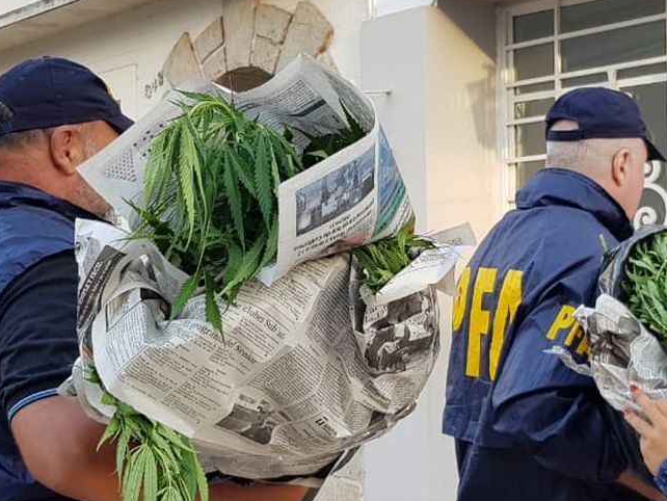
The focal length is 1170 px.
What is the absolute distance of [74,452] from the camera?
186cm

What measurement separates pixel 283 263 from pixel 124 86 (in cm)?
581

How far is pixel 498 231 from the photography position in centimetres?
281

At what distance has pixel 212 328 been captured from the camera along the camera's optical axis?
1.66 m

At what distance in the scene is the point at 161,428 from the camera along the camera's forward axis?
171 cm

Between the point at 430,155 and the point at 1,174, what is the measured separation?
3133 mm

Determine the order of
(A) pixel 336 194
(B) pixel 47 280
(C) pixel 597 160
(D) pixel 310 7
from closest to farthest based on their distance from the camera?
(A) pixel 336 194, (B) pixel 47 280, (C) pixel 597 160, (D) pixel 310 7

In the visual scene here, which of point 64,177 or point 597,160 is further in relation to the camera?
point 597,160

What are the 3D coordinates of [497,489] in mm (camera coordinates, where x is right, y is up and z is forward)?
(362, -529, 2566)

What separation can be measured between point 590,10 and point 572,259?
2.90 m

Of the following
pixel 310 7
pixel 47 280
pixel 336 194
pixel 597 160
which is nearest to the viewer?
pixel 336 194

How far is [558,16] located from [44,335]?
3.77m

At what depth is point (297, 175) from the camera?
5.60 feet

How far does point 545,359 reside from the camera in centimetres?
231

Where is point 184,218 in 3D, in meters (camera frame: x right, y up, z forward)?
(-0.22, 0.05, 1.75)

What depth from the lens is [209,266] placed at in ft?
5.74

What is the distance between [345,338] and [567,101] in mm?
1205

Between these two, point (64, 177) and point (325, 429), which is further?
point (64, 177)

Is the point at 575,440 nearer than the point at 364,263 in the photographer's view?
No

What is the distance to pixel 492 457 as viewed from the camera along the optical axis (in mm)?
2566

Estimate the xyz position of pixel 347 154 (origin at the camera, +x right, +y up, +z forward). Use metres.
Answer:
(0.02, 0.14, 1.68)

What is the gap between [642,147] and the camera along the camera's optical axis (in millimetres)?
2729

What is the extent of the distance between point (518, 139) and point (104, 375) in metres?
4.01
